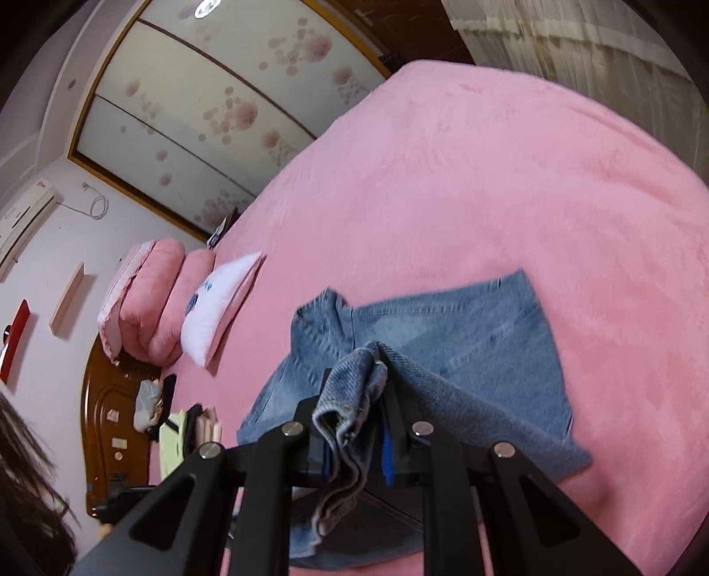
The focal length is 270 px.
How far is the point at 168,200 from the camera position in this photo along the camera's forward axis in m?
1.82

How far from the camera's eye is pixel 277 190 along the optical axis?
3.682 ft

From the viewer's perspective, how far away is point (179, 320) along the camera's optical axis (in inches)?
42.66

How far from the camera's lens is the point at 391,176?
1.746ft

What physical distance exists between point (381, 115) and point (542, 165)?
25.79 inches

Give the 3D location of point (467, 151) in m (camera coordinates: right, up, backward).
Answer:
(0.202, 0.278, -0.401)

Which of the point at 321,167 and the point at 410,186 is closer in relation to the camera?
the point at 410,186

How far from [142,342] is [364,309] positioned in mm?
1292

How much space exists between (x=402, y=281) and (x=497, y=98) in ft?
1.55

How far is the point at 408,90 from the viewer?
28.02 inches

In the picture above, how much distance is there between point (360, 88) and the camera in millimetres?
1385

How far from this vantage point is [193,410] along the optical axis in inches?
22.76

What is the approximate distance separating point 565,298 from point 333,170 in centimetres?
74.8

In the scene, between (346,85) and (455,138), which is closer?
(455,138)

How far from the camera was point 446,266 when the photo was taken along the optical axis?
34.6 centimetres

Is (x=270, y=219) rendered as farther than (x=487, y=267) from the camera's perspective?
Yes

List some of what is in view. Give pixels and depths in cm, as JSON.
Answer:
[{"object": "pink bed", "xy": [488, 177], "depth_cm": 34.8}, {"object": "denim jacket", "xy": [465, 337], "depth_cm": 28.7}, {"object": "rolled pink quilt", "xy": [146, 301], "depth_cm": 98.2}, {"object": "white pillow", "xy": [222, 306], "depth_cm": 75.9}]

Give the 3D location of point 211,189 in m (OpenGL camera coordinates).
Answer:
(-1.170, 0.945, -1.843)
